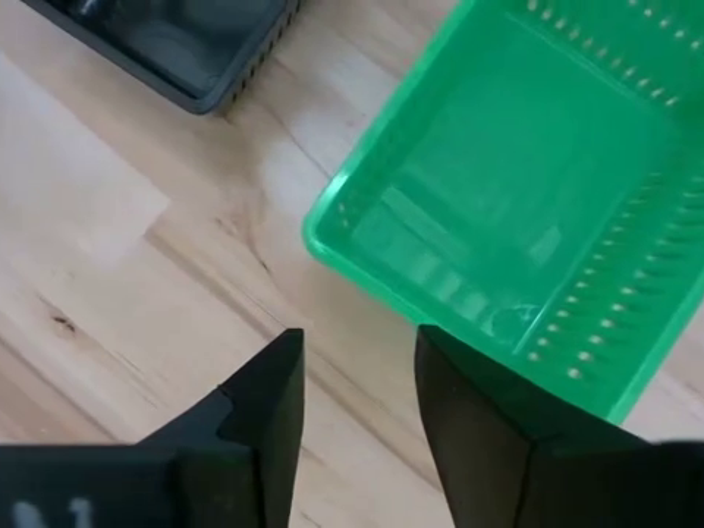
Between the black basket seen at column 189, row 44 and the green basket seen at column 541, row 203, my fingertips are closest to the green basket.
